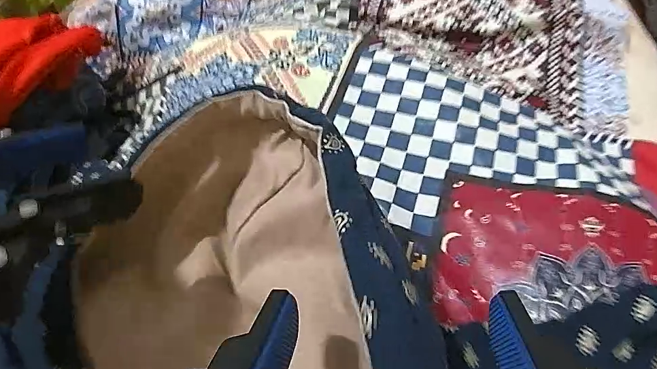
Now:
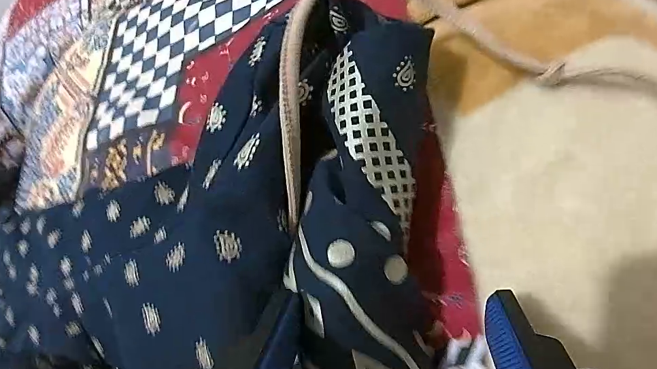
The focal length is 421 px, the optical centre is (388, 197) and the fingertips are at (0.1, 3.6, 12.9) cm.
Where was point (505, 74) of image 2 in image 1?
out of view
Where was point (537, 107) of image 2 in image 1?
out of view
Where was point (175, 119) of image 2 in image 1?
[437, 242]
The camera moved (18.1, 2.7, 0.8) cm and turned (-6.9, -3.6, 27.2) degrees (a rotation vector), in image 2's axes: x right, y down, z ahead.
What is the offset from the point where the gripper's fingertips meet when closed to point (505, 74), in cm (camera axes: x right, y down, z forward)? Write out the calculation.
Same point in image 1: out of view, so can't triangulate
Estimated depth ≈ 15.0 cm
Right of the camera ≈ 4.4 cm
Down from the camera ≈ -4.7 cm
Offset = (right, down, depth) - fingertips = (4.4, -4.7, 15.0) - (0.1, 3.6, 12.9) = (4.3, -8.3, 2.1) cm
Would the fingertips close on that exact spot? no
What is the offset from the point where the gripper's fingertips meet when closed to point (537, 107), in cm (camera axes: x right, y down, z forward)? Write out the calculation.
Same point in image 1: out of view, so can't triangulate
Estimated depth ≈ 14.0 cm
Right of the camera ≈ 5.3 cm
Down from the camera ≈ -3.2 cm
Offset = (right, down, depth) - fingertips = (5.3, -3.2, 14.0) - (0.1, 3.6, 12.9) = (5.2, -6.8, 1.1) cm
Would the fingertips close on that exact spot? no
